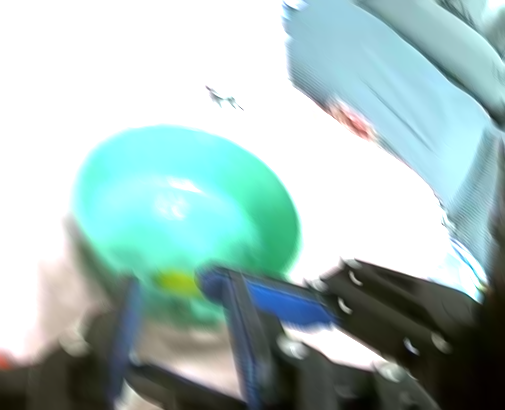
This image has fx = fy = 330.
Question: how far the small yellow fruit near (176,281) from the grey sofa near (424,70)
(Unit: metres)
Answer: about 0.809 m

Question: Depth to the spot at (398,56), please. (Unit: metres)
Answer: about 0.720 m

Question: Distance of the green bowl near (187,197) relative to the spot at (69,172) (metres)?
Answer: about 0.134 m

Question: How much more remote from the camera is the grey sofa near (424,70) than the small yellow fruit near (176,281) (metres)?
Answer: about 0.459 m

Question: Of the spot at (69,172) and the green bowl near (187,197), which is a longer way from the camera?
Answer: the green bowl near (187,197)

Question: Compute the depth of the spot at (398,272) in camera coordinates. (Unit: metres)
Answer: about 0.150 m

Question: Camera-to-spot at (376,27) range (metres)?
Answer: about 0.742 m

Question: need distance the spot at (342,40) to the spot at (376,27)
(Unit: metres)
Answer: about 0.131 m

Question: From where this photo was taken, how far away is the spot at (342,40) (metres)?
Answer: about 0.724 m

